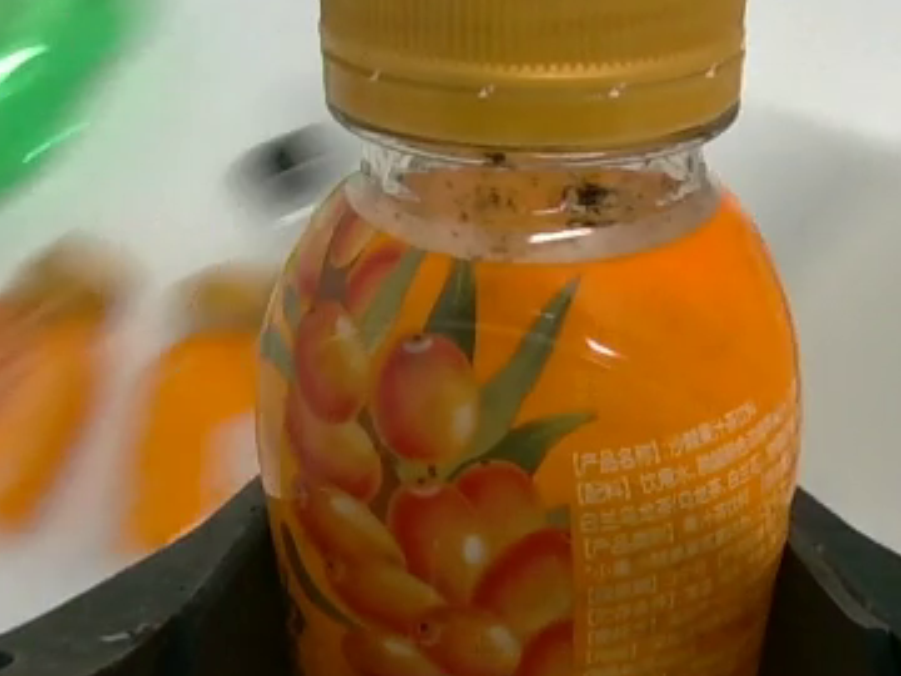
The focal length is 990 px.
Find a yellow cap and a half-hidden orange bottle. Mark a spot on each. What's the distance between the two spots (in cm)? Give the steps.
Yellow cap: at (501, 11), depth ≈ 7.8 cm
Half-hidden orange bottle: at (529, 381), depth ≈ 8.3 cm
Difference in the image plane ≈ 3.0 cm
Depth difference = 8.3 - 7.8 = 0.5 cm
Distance = sqrt(difference in the image plane^2 + depth difference^2) = sqrt(3.0^2 + 0.5^2) = 3.0 cm
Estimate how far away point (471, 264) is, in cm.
8.5
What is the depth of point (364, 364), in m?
0.087
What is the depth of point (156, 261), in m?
0.447
